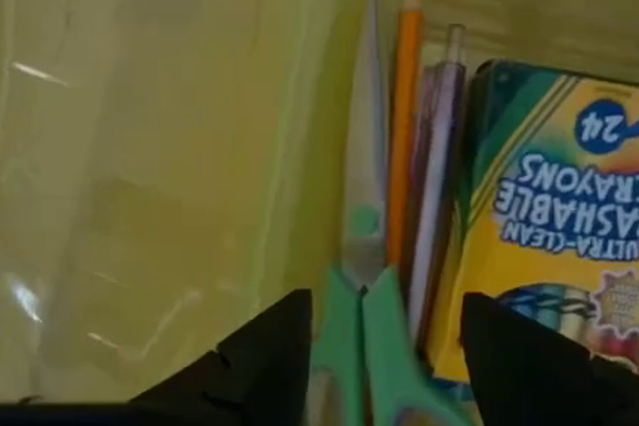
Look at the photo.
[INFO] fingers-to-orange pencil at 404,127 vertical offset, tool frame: up: 3.5 cm
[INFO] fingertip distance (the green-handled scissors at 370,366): 5.6 cm
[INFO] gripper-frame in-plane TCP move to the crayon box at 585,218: right: 6.0 cm, then up: 1.2 cm
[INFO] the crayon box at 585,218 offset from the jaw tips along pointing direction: 4.0 cm
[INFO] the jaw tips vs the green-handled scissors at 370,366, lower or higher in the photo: higher
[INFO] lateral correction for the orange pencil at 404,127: right: 0.7 cm
